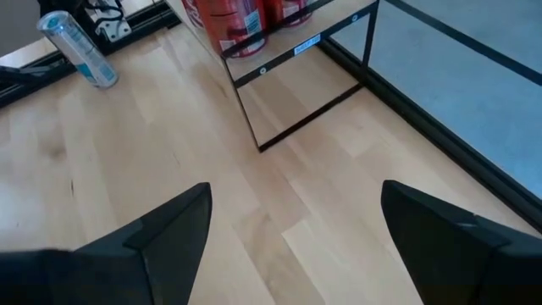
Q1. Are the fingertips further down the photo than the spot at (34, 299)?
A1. No.

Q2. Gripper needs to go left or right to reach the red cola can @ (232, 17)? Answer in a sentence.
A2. To line up with the red cola can @ (232, 17), the gripper must shift left.

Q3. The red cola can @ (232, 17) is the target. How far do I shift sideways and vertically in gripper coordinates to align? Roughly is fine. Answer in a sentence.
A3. The sideways and vertical offset from the gripper's axis to the red cola can @ (232, 17) is 5 cm left and 8 cm up.

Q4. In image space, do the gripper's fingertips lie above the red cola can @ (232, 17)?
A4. No.

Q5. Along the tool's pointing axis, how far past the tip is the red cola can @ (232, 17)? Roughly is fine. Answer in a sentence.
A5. Projected onto the approach axis, the distance from the fingertips to the red cola can @ (232, 17) comes to 19 cm.

